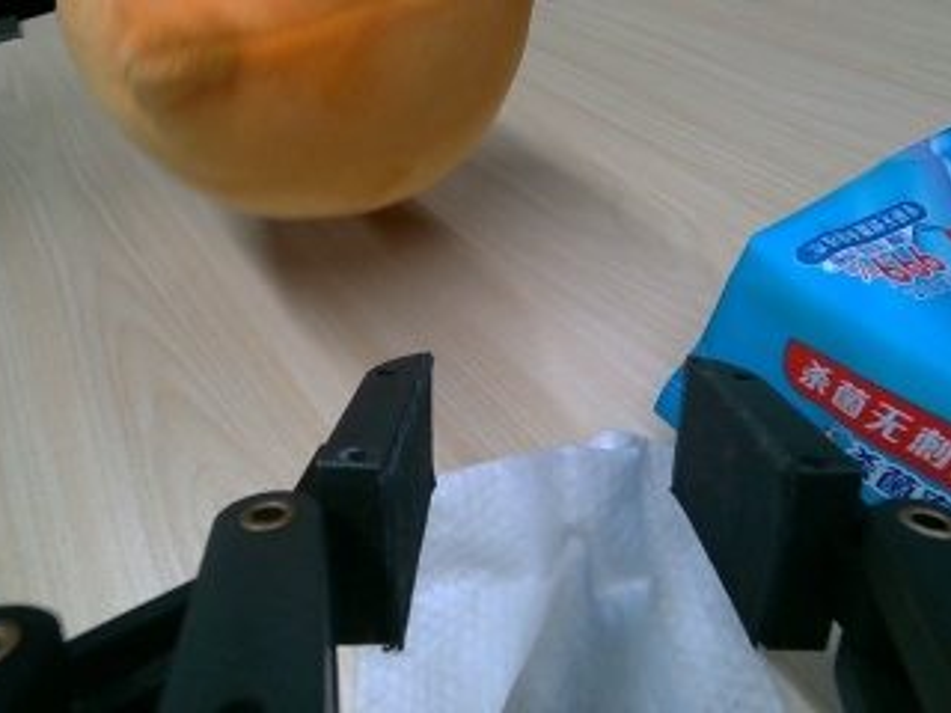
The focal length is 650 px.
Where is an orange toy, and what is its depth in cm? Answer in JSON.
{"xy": [310, 105], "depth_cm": 16.6}
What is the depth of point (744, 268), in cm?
13.7
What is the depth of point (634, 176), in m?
0.266
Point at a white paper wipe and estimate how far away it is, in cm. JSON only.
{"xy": [575, 616], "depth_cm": 11.3}
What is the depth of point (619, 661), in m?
0.130
